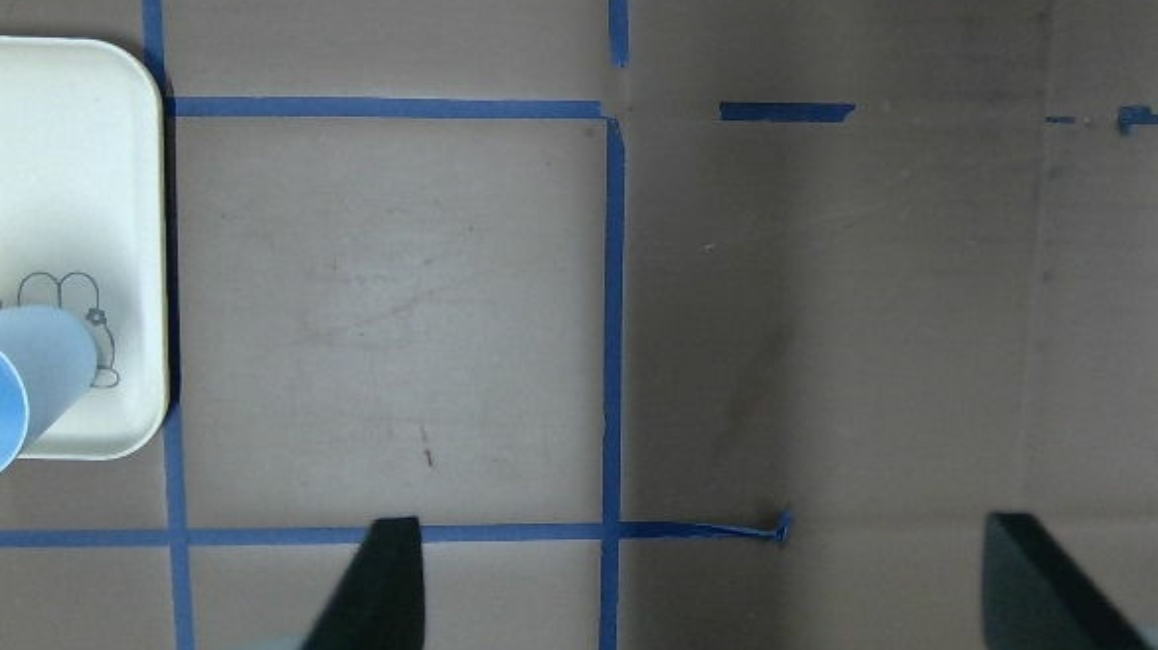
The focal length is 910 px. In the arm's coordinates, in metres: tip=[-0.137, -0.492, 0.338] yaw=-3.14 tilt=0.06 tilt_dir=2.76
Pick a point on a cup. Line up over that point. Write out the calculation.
Cup: pixel (46, 342)
Spot straight below the gripper: (625, 223)
Error right in the picture: about -0.283 m
Error up in the picture: about -0.048 m
Picture right, in the arm's axes = (cos(yaw), sin(yaw)) = (cos(-3.14), sin(-3.14)) = (-1.000, -0.002)
Picture up, in the arm's axes = (-sin(yaw), cos(yaw)) = (0.002, -1.000)
Move = error right * picture right + error up * picture up = -0.283 * (-1.000, -0.002) + (-0.048) * (0.002, -1.000) = (0.283, 0.049) m
Goal = tip + move = (-0.137, -0.492) + (0.283, 0.049) = (0.146, -0.443) m
Distance to move = sqrt(0.283^2 + 0.049^2) = 0.287 m
Already lined up (within 0.02 m)? 0.287 >= 0.02, so no
